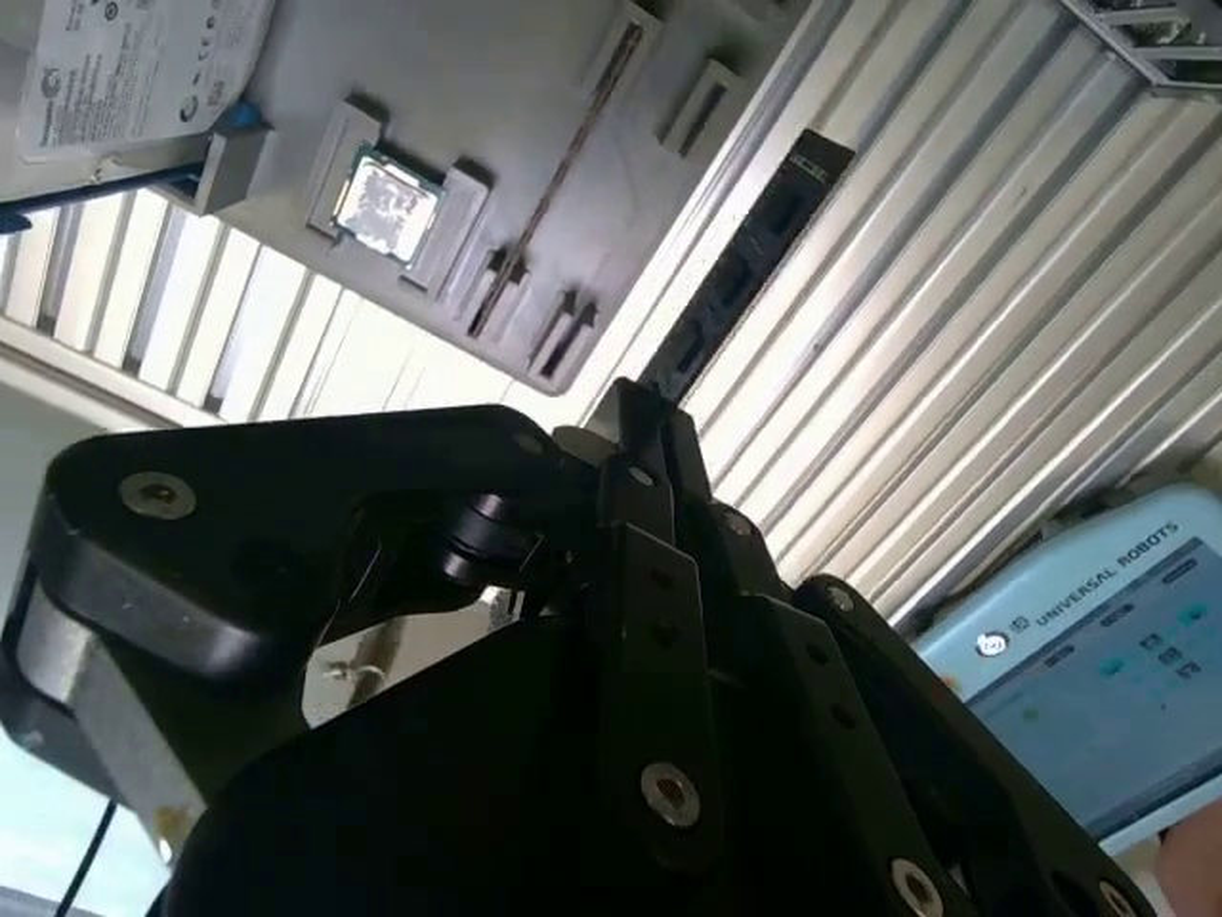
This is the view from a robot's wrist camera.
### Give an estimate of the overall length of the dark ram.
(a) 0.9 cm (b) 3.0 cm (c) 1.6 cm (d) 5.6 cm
(d)

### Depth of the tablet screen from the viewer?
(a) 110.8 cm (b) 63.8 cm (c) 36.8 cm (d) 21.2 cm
(c)

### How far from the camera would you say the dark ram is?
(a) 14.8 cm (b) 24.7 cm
(a)

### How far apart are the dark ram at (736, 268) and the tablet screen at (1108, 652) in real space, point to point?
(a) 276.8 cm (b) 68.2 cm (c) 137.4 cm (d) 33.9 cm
(d)

